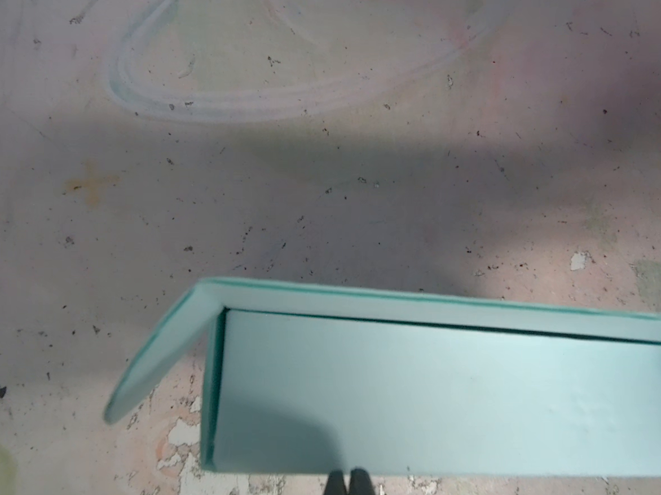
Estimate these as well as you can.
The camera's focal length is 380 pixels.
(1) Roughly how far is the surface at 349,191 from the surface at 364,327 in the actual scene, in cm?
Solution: 13.4
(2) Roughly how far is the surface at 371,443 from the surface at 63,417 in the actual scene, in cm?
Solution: 16.3
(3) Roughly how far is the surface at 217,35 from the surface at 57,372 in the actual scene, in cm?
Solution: 18.9
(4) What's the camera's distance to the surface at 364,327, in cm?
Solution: 10.0
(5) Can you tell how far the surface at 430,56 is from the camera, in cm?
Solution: 25.1
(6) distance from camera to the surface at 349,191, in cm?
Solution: 22.5
